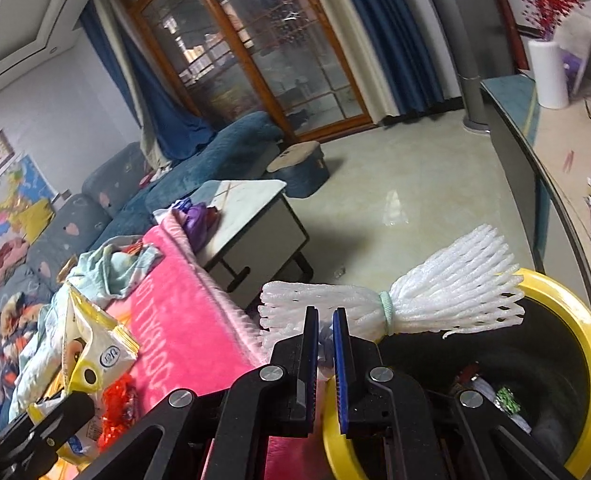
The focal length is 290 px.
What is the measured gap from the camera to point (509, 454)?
4.0cm

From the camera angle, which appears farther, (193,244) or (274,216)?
(274,216)

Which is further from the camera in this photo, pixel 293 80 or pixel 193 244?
pixel 293 80

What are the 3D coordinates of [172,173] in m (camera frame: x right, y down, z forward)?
(-0.967, -0.513, 2.087)

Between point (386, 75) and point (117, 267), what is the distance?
1.767m

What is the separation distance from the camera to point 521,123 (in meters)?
0.522

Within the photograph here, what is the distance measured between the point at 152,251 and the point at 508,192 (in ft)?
4.138

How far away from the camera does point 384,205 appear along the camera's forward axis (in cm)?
129.3

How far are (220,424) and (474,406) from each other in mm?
64

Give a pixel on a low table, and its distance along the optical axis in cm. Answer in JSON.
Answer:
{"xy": [252, 214], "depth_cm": 89.1}

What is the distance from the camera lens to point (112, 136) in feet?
9.391

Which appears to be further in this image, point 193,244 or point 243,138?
point 243,138

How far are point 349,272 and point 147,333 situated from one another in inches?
32.28

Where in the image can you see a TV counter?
[580,163]

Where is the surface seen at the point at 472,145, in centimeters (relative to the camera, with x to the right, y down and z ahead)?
(93.2, -51.4, 128.6)

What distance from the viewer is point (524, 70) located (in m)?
1.010

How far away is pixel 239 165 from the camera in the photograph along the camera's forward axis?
1.928 meters

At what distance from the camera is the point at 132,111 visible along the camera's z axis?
90.82 inches

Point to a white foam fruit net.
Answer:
(422,294)

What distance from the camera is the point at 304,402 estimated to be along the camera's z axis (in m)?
0.070
